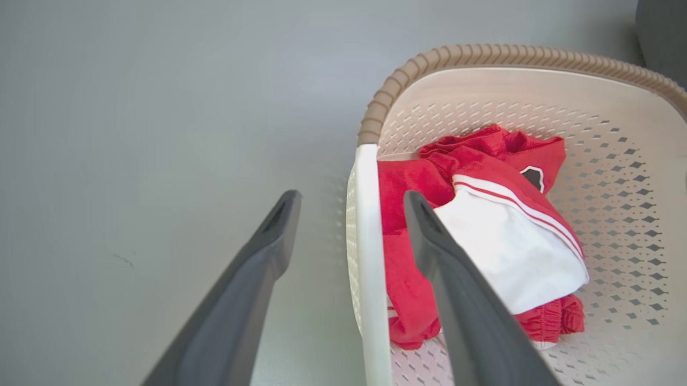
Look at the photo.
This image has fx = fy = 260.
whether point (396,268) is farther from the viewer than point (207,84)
no
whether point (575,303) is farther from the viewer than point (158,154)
no
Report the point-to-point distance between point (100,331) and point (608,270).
They're about 45.2 cm apart.
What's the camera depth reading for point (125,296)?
The depth is 21.7 cm.
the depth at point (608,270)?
Its depth is about 22.6 cm.
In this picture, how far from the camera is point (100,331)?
About 20.9 cm.
